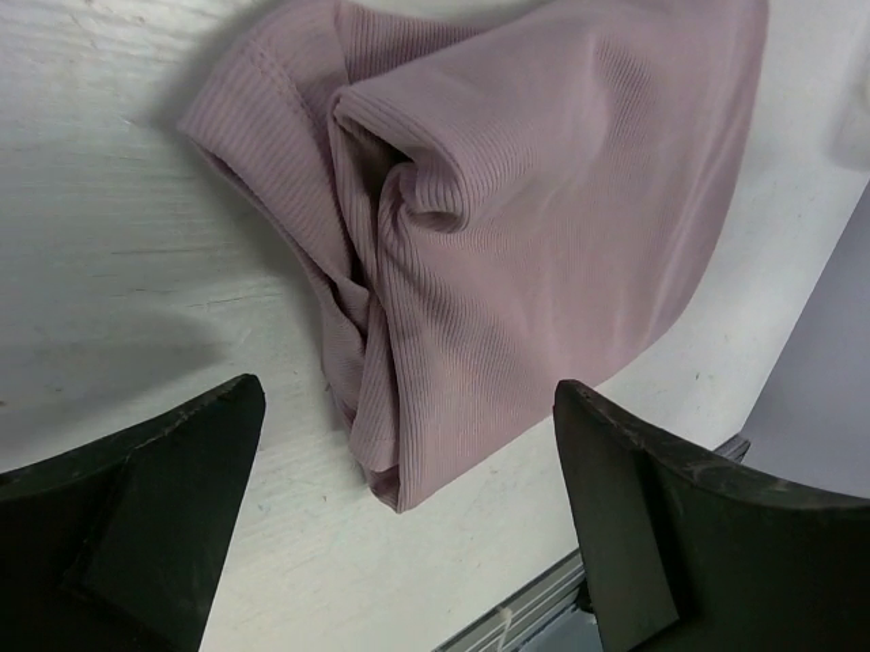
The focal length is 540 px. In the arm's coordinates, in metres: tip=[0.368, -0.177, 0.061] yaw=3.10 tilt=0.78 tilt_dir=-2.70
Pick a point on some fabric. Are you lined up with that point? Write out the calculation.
Fabric: at (499, 200)
Where the gripper would land if it went straight down: (352, 351)
Gap right in the picture ≈ 0.027 m
Gap up in the picture ≈ 0.050 m
Picture right, in the arm's axes = (cos(yaw), sin(yaw)) = (cos(3.10), sin(3.10)) = (-0.999, 0.042)
Picture up, in the arm's axes = (-sin(yaw), cos(yaw)) = (-0.042, -0.999)
Move = gap right × picture right + gap up × picture up = 0.027 × (-0.999, 0.042) + 0.050 × (-0.042, -0.999) = (-0.029, -0.049) m
New position = tip + move = (0.368, -0.177) + (-0.029, -0.049) = (0.339, -0.226) m
Length of the move = √((-0.029)² + (-0.049)²) = 0.057 m
Lined up (within 0.02 m)? 0.057 ≥ 0.02, so no
